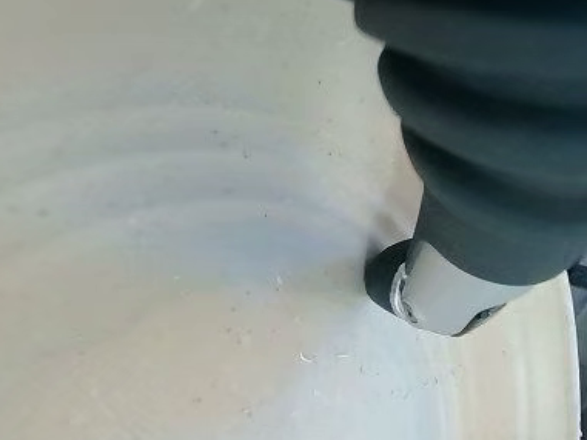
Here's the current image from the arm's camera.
the surface at (348, 226) range from camera: 13.0 centimetres
camera depth of the surface at (105, 274): 11.3 centimetres
which farther the surface at (536, 259) or the surface at (25, 363): the surface at (25, 363)
the surface at (529, 196) distance from lens: 7.0 centimetres
